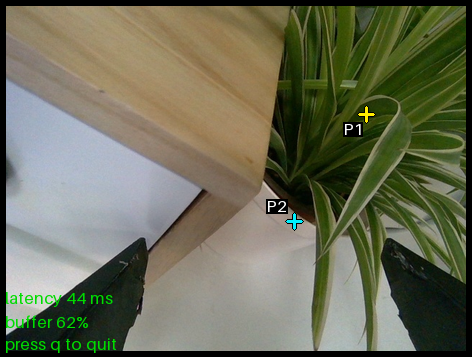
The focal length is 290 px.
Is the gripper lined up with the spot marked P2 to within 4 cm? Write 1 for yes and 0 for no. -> 0
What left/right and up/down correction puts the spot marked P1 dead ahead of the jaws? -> right: 8 cm and up: 1 cm
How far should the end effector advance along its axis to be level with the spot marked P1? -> ~11 cm
